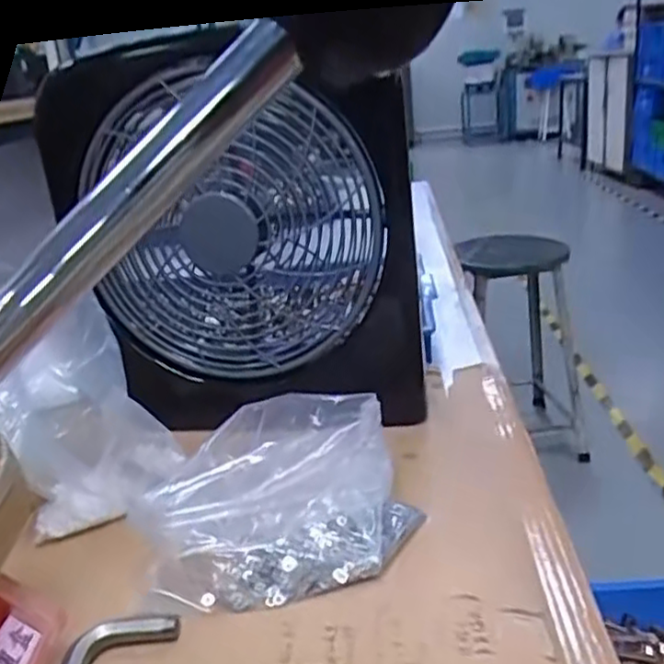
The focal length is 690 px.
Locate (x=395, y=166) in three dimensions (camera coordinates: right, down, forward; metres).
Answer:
(0.049, -0.126, 0.525)

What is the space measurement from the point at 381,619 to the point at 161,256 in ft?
1.134

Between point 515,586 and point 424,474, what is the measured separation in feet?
0.455

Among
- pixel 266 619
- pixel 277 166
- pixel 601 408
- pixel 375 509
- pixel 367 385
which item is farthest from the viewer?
pixel 601 408

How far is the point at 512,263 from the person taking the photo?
5.501 ft

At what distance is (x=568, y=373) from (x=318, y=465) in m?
1.759

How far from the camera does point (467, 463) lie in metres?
0.546

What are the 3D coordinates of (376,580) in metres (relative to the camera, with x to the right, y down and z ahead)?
(0.027, 0.150, 0.414)

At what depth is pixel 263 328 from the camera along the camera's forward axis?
586 mm

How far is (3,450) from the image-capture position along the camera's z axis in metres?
0.348

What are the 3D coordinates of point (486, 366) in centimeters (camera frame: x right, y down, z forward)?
(15.1, 3.4, 67.5)

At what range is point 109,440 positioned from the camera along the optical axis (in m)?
0.494

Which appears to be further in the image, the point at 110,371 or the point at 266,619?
the point at 110,371

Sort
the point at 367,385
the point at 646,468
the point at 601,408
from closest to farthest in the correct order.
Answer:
the point at 367,385, the point at 646,468, the point at 601,408

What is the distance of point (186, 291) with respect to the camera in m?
0.585

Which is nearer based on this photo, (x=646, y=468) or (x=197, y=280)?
(x=197, y=280)

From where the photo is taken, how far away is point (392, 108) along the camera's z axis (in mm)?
505

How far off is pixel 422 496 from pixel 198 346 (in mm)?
236

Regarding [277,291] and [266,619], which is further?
[277,291]

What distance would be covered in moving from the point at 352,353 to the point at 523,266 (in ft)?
3.857

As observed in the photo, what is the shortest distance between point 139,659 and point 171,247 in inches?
12.99

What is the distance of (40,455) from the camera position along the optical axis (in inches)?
18.69

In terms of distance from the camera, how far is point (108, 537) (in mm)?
483
